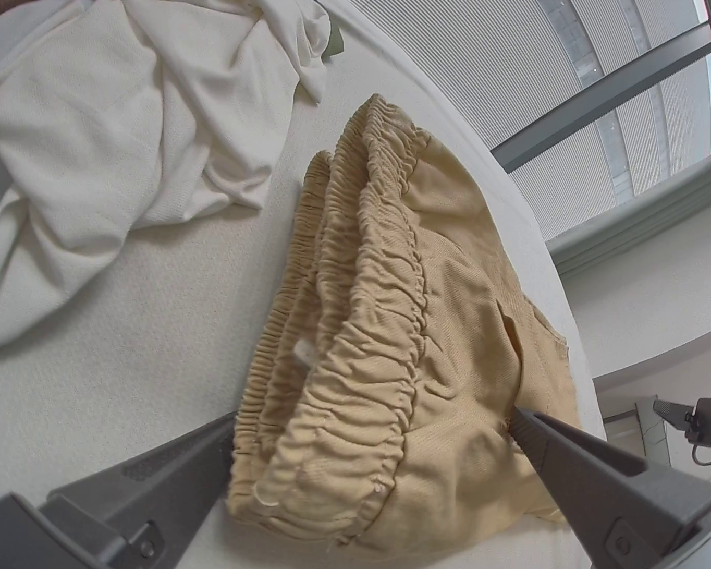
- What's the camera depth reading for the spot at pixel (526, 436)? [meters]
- Around 0.076 m.
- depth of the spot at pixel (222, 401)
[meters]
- Roughly 0.076 m from the viewpoint.
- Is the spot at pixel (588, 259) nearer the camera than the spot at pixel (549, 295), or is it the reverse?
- The spot at pixel (549, 295) sits closer.
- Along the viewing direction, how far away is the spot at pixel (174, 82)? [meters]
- Around 0.071 m.
